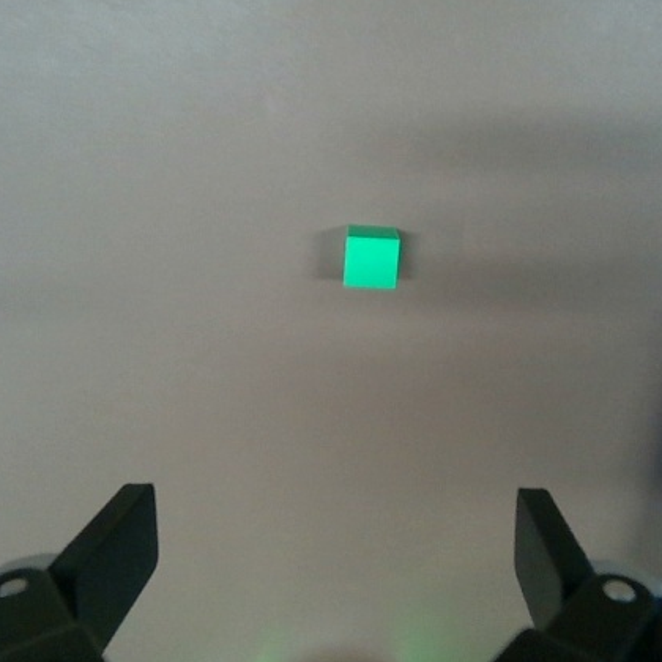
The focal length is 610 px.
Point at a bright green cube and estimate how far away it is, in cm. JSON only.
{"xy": [372, 245], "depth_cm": 40.2}
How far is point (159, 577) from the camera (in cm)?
52.5
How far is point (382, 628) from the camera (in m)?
0.551
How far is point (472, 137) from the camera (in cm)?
41.4
